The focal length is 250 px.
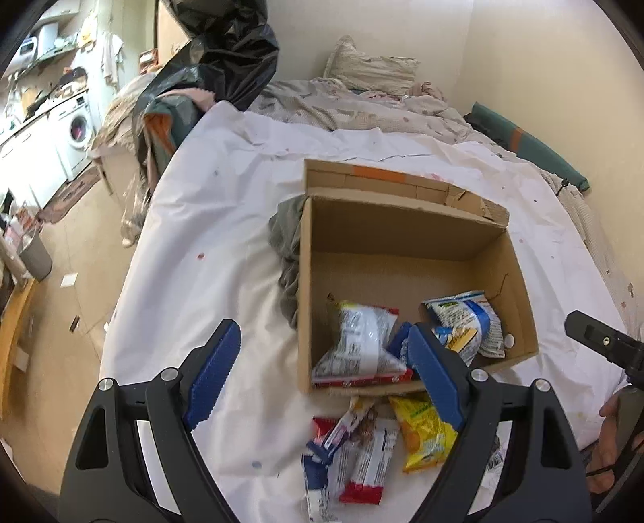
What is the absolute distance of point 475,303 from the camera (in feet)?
0.924

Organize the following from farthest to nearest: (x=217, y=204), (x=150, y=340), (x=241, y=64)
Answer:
(x=241, y=64), (x=217, y=204), (x=150, y=340)

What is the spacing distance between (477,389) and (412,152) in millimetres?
773

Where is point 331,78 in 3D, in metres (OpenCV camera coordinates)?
(0.042, -0.980, 1.097)

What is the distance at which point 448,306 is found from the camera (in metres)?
0.283

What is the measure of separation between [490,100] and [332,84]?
1.036 meters

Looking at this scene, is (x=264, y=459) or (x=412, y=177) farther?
(x=412, y=177)

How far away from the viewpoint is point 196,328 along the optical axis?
0.266 meters

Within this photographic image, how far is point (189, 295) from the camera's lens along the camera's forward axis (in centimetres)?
29.0

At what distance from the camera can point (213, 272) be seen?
1.036 feet

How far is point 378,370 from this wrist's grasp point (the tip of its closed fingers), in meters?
0.112

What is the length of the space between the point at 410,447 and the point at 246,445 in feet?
0.538

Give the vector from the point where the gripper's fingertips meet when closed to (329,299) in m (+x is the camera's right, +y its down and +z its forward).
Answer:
(0.007, 0.010, 0.137)

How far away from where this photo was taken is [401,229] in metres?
0.288

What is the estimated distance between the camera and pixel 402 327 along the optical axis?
0.938ft

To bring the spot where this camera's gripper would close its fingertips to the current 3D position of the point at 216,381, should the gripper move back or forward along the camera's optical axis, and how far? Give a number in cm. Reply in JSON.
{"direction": "back", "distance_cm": 5.0}

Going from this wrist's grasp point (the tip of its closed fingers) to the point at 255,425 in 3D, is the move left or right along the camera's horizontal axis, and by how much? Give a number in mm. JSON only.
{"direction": "left", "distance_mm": 68}

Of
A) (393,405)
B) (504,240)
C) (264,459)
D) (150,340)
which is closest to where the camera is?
(264,459)

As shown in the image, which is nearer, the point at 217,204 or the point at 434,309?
the point at 434,309

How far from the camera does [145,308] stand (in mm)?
255

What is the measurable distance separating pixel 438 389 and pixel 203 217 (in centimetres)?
37.5

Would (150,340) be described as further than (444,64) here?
No

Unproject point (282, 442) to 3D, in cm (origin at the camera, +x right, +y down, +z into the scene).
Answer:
(-4.1, 18.5, 19.5)

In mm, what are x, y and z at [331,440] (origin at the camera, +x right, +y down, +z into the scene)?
(7, 161, 175)

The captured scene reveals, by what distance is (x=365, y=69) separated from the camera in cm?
112.5

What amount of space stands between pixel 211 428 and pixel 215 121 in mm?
532

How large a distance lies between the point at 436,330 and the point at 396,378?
0.072 m
